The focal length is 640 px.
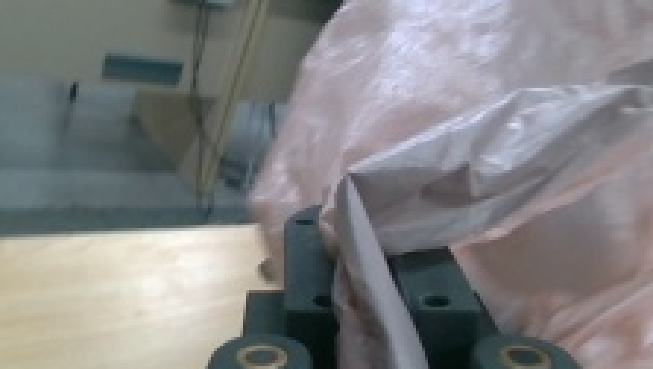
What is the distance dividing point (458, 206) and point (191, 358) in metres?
0.404

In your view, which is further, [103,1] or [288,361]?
[103,1]

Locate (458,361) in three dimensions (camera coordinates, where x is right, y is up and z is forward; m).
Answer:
(0.017, -0.023, 0.082)

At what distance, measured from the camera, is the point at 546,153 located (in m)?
0.105

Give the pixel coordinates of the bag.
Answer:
[575, 60]

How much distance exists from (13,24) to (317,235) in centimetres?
150.9

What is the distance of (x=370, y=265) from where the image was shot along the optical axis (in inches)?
3.36

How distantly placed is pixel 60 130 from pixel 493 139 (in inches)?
81.64

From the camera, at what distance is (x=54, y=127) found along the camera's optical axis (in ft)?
6.496

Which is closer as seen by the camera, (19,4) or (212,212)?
(19,4)

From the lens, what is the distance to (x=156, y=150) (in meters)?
2.103

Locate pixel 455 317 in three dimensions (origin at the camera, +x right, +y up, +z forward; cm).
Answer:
(1.6, -1.7, 8.2)

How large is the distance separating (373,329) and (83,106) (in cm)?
229.9

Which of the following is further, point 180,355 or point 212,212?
point 212,212

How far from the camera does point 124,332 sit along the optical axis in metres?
0.461

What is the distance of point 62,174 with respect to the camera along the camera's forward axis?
5.777 feet

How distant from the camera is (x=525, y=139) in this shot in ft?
0.340

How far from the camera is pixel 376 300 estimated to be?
8.2 centimetres
